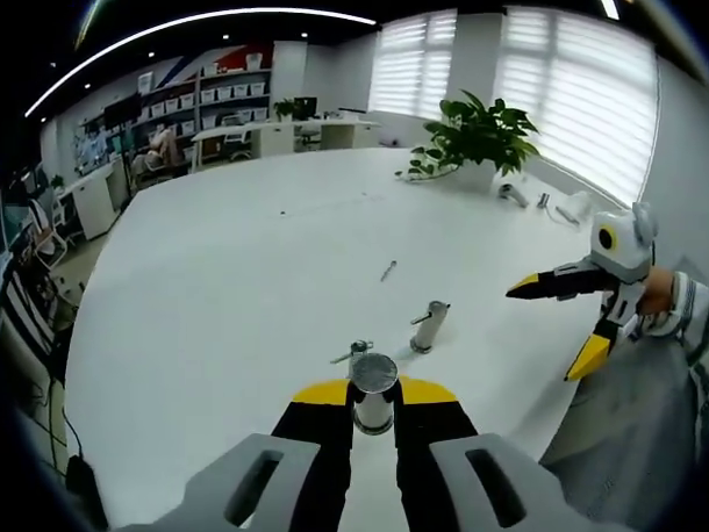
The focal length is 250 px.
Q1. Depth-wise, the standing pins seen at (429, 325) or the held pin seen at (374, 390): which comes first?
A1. The held pin.

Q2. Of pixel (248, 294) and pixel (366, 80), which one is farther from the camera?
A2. Pixel (366, 80).

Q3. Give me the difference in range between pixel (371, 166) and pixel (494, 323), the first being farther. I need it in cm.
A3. 56.6cm.

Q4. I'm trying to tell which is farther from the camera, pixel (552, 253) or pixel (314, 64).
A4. Pixel (314, 64).

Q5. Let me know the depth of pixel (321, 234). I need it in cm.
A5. 43.6cm.

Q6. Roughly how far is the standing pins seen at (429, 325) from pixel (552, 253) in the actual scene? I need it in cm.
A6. 49.5cm.

